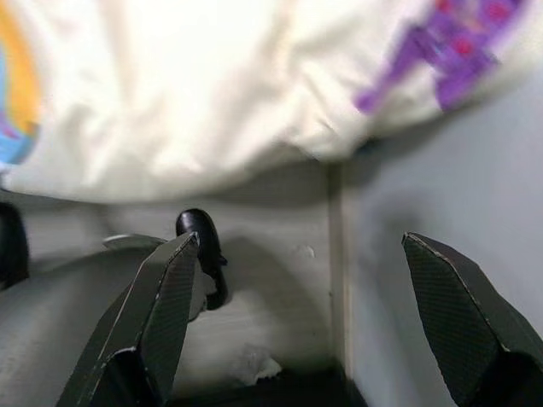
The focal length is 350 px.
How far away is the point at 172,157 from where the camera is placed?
8.02 inches

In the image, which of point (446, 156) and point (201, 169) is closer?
point (201, 169)

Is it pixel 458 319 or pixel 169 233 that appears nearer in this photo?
pixel 458 319

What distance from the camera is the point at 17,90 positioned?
7.35 inches

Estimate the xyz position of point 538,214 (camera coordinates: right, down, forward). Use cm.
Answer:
(20.2, 0.8, 26.2)

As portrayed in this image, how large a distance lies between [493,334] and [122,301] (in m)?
0.078

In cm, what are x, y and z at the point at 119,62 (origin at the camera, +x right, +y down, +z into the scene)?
(-8.4, -7.8, 18.9)

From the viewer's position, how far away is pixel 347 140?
0.763ft

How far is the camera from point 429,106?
247 mm

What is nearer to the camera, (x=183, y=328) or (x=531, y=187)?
(x=183, y=328)

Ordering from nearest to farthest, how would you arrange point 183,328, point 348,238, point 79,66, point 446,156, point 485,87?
point 183,328 → point 79,66 → point 485,87 → point 446,156 → point 348,238

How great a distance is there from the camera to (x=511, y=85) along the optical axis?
0.880ft

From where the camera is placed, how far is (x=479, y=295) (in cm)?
7.8

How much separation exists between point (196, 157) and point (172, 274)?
12.7 cm

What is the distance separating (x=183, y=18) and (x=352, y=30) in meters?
0.093

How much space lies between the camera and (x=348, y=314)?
69.5 cm

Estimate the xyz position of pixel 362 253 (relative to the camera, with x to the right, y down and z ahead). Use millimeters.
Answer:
(158, 88, 604)

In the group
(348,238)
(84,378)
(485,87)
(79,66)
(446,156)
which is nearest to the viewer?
(84,378)

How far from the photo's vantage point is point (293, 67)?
0.634ft

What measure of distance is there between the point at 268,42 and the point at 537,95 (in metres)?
0.204

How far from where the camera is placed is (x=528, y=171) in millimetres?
266

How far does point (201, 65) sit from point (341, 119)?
0.290 feet

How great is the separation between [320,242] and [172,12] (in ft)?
1.945
